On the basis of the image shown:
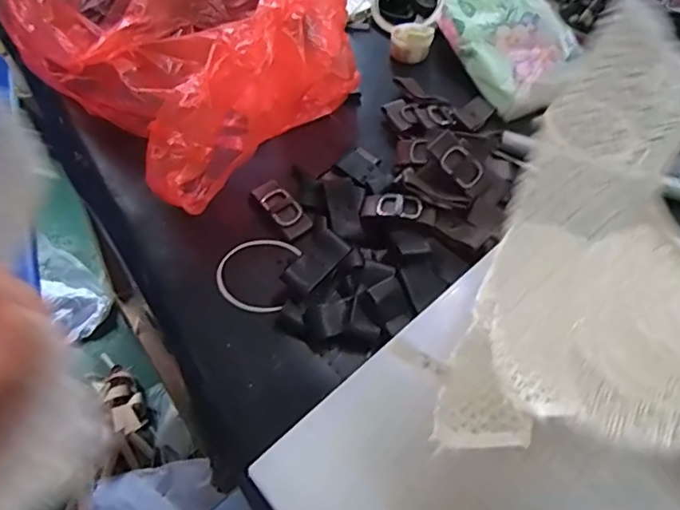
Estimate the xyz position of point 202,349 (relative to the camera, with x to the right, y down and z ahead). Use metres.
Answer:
(-0.109, 0.072, 0.446)

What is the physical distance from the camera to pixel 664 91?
270mm

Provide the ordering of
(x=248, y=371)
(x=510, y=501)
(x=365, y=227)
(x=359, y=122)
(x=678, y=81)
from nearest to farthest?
1. (x=678, y=81)
2. (x=510, y=501)
3. (x=248, y=371)
4. (x=365, y=227)
5. (x=359, y=122)

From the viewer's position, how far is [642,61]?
0.269 meters

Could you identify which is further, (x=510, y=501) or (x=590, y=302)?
(x=510, y=501)

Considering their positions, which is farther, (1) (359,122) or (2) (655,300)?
(1) (359,122)

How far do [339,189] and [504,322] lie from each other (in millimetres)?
238

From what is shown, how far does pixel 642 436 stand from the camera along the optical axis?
270 mm

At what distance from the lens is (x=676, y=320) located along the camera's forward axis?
0.900ft

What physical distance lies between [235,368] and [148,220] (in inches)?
5.82

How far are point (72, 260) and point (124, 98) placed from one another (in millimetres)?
797

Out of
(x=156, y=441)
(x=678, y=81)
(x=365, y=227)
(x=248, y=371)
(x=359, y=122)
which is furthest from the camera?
(x=156, y=441)

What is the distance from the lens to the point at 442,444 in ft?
1.138

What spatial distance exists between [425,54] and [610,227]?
0.390 meters

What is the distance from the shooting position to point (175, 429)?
103.8 cm

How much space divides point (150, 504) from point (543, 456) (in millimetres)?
805

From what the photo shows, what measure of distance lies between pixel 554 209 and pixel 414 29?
15.71 inches

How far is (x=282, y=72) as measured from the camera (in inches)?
15.60

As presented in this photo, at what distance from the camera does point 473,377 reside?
1.240 feet

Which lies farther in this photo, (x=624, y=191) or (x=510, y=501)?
(x=510, y=501)

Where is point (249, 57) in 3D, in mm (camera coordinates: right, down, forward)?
(-67, -147, 394)

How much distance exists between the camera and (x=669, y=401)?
0.882 feet

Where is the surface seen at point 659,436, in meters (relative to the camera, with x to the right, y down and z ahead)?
(0.143, 0.079, 0.267)
